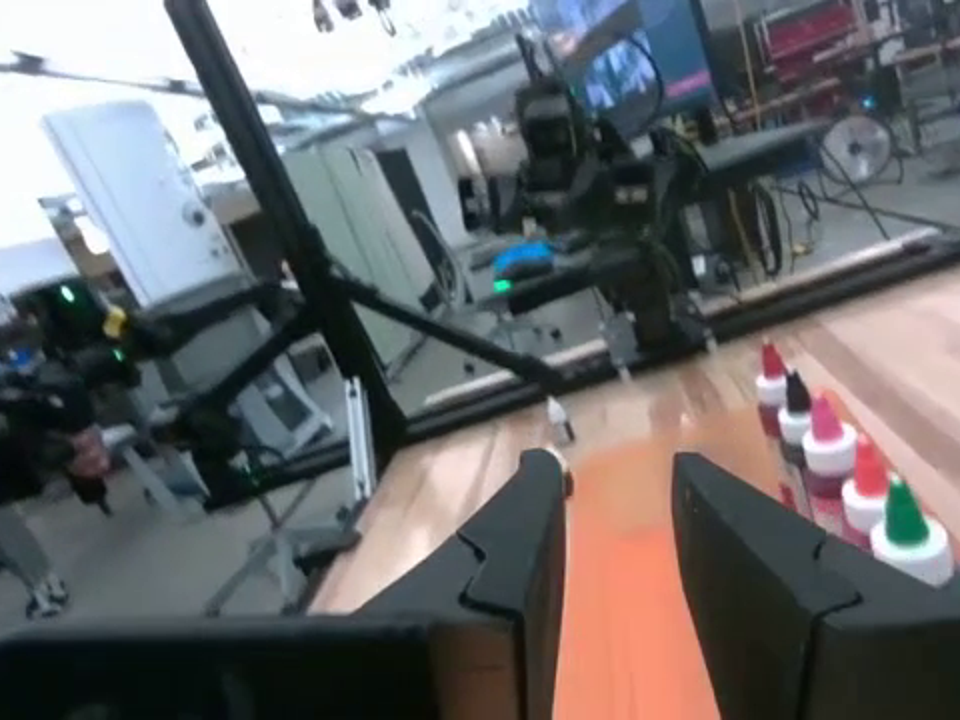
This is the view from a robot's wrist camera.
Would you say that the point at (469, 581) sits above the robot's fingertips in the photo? No
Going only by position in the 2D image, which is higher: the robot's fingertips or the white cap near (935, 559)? The robot's fingertips
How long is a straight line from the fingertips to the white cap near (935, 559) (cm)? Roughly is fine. Around 18 cm
